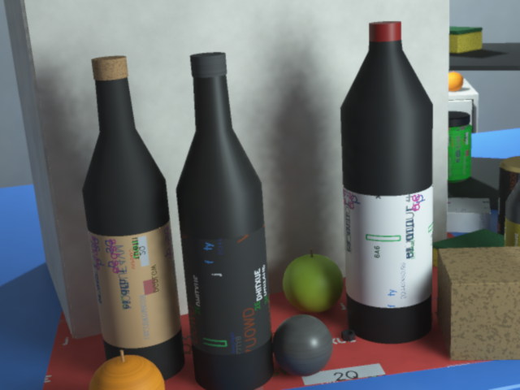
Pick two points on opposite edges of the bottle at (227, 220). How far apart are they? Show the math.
Physical size ≈ 7.3 cm
Endpoints: (180, 226), (263, 217)
Apparent size = sqrt((263 - 180)^2 + (226 - 217)^2) = 83 px
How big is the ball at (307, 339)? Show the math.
Physical size ≈ 5.4 cm
Endpoints: (281, 366), (323, 324)
Apparent size = sqrt((323 - 281)^2 + (366 - 324)^2) = 59 px
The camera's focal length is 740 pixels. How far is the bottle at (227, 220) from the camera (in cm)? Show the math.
Distance from the camera = focal length * physical size / apparent size = 740 * 7.3 / 83 = 65.1 cm
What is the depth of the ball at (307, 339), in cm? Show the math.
Distance from the camera = focal length * physical size / apparent size = 740 * 5.4 / 59 = 67.7 cm
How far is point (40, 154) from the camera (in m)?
0.786
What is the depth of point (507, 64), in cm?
104.4
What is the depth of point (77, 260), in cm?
77.2
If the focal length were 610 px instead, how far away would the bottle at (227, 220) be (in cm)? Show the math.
Distance from the camera = focal length * physical size / apparent size = 610 * 7.3 / 83 = 53.7 cm
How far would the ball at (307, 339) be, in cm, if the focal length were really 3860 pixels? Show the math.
Distance from the camera = focal length * physical size / apparent size = 3860 * 5.4 / 59 = 353.3 cm
